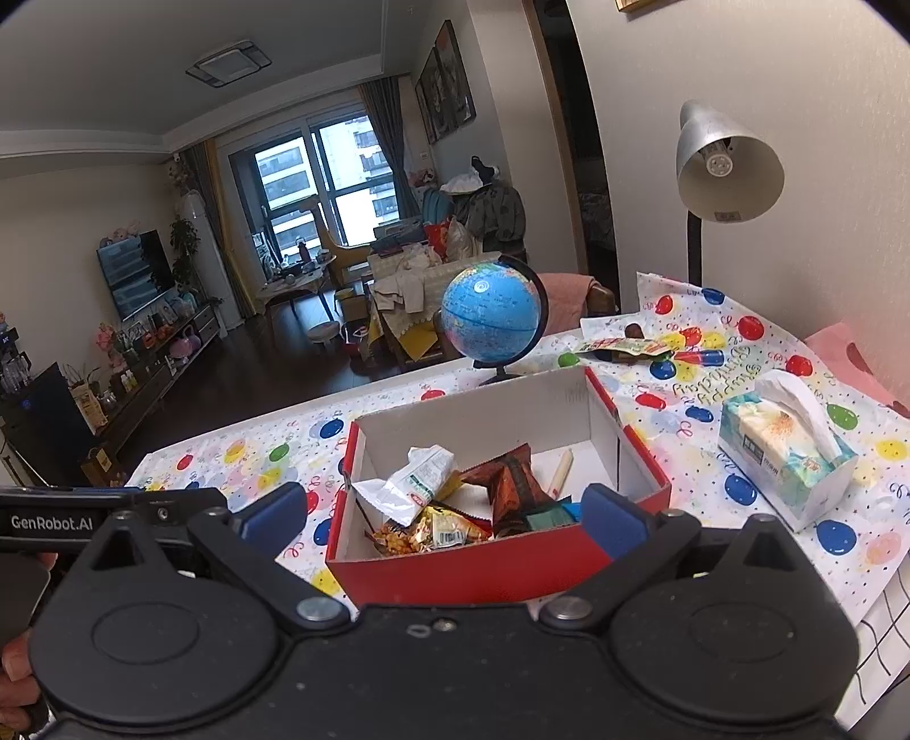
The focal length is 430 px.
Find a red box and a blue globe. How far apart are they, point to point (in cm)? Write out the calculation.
Red box: at (557, 409), depth ≈ 48.9 cm
Blue globe: at (491, 307), depth ≈ 52.4 cm
Difference across the image ≈ 14.7 cm
Depth difference = 52.4 − 48.9 = 3.5 cm
Total distance = √(difference across the image² + depth difference²) = √(14.7² + 3.5²) = 15.1 cm
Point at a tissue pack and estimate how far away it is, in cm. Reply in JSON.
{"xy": [762, 435], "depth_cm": 33.6}
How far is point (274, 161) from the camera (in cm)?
417.7
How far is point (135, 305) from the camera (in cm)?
305.6
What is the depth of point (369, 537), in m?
0.39
